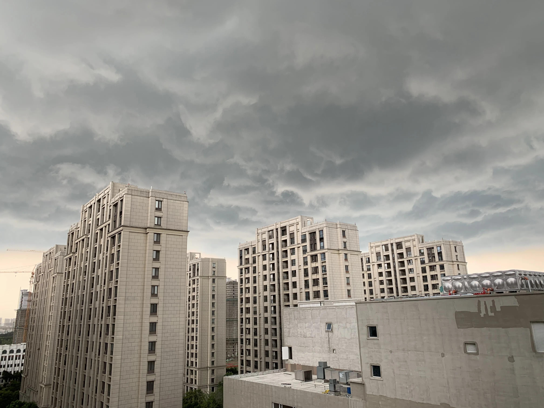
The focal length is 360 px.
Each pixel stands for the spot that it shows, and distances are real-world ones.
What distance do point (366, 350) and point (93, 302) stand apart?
2059 inches

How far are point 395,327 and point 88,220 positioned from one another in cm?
6739

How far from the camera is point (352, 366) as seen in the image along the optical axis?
1778 inches

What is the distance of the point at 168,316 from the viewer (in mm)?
58094

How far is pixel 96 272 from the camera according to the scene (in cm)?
6706

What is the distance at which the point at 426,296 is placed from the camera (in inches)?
1505

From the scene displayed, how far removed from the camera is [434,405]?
92.9ft

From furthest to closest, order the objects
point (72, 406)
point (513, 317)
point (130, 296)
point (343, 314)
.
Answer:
point (72, 406) → point (130, 296) → point (343, 314) → point (513, 317)

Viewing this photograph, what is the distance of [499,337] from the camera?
1010 inches

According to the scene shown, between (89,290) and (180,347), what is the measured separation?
78.1 feet

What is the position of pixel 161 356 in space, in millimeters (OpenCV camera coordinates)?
(-17084, 23617, 55781)

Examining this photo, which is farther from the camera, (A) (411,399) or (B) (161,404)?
(B) (161,404)

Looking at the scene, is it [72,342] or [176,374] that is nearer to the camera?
[176,374]

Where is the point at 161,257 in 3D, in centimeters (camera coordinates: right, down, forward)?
(-1821, 880, 5959)

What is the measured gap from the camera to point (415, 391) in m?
29.4

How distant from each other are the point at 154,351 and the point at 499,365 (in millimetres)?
47055

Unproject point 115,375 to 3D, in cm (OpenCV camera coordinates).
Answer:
(-2272, 2479, 5219)

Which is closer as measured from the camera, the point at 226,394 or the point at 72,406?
the point at 226,394

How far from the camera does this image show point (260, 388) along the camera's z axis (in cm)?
4350

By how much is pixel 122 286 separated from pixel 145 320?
647 cm

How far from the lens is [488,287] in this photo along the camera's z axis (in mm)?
29859

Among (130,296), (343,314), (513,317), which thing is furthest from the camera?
(130,296)

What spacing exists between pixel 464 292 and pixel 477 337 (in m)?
5.43
